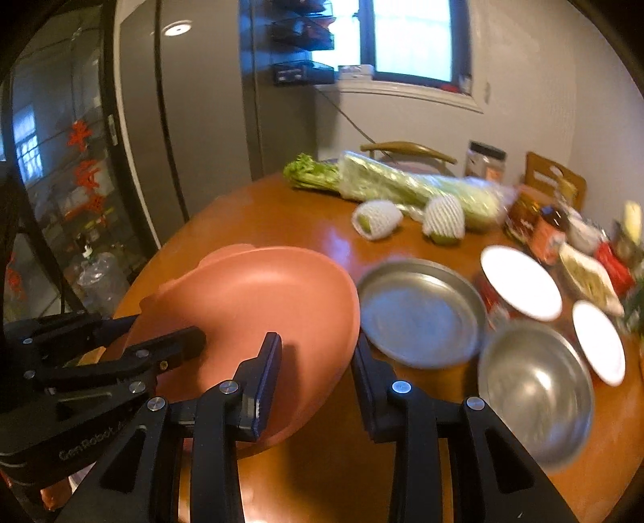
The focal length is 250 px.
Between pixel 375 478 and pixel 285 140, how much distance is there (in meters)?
1.173

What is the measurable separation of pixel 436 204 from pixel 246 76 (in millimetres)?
791

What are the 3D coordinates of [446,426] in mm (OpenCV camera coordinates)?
(42, 49, 61)

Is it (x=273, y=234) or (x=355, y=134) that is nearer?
(x=273, y=234)

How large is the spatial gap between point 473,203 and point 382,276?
202 millimetres

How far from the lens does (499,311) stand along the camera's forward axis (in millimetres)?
195

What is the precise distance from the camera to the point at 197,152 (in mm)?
867

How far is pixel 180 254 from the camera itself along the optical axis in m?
0.323

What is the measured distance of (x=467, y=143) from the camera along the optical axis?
1022 millimetres

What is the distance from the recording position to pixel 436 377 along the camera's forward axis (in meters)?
0.181

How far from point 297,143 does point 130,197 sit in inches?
45.15

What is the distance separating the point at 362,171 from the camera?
0.380 metres

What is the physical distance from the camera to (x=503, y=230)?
0.373 metres

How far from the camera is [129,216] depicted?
52.02 inches

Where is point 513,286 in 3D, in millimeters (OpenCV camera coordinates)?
(204, 12, 200)

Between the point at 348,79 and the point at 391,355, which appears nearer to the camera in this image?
the point at 391,355

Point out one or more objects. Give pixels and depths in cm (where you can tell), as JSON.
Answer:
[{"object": "pan", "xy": [419, 312], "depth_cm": 23.6}, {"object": "steel bowl", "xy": [535, 386]}]

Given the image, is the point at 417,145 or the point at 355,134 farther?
the point at 355,134
